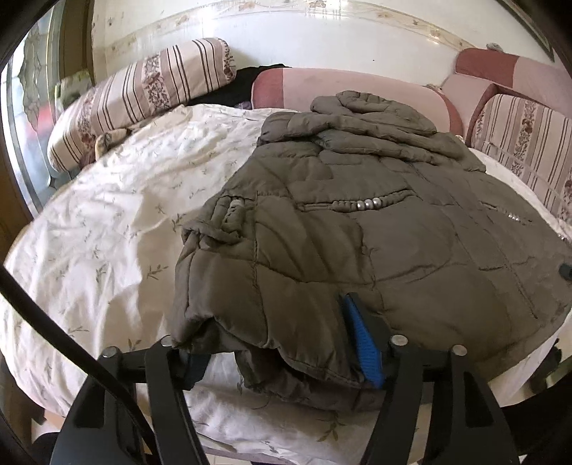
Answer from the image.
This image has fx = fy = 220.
What is the distance between the camera and the spot at pixel (x=260, y=126)? Roughly is fine. 0.56 m
I'm wondering how far the spot at pixel (x=260, y=126) is from the spot at pixel (x=197, y=211). Roughly is fine. 0.44 m
How far back from the spot at pixel (x=132, y=247) is the spot at pixel (x=356, y=196) along the optical axis? Roughly is fine. 0.06 m
